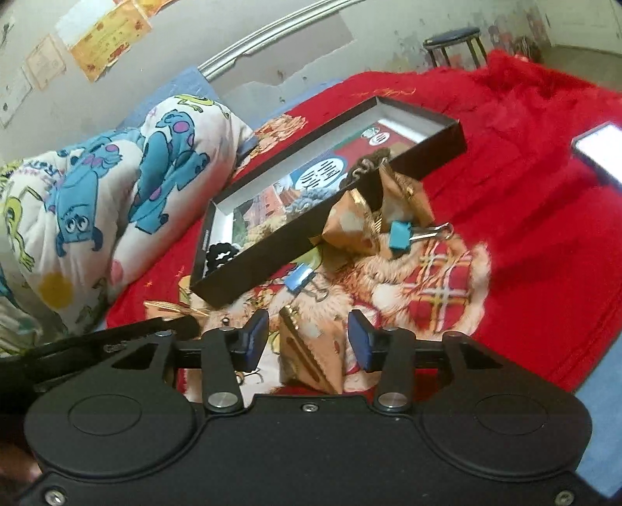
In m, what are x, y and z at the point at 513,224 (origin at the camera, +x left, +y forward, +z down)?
(-0.137, 0.159, -0.014)

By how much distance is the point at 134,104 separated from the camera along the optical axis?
1.030 metres

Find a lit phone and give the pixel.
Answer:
(598,156)

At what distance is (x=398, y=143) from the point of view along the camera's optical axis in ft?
1.093

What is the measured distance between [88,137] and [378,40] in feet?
5.000

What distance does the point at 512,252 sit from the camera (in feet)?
0.464

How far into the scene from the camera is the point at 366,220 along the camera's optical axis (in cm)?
23.6

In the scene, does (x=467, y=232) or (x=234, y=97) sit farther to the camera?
(x=234, y=97)

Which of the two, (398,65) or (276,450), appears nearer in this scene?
(276,450)

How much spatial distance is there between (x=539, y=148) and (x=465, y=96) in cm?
17.4

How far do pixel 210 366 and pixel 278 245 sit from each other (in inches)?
7.99

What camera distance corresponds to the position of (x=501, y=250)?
0.147m

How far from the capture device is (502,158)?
21.4 centimetres

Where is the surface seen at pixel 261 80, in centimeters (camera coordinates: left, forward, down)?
(22.0, 116.4, -75.2)

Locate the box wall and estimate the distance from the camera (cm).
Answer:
(295, 238), 26.9 cm

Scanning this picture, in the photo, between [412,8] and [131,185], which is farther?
[412,8]

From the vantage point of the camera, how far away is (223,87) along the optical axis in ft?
3.708

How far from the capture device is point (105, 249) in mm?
484

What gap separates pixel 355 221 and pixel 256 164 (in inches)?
16.65
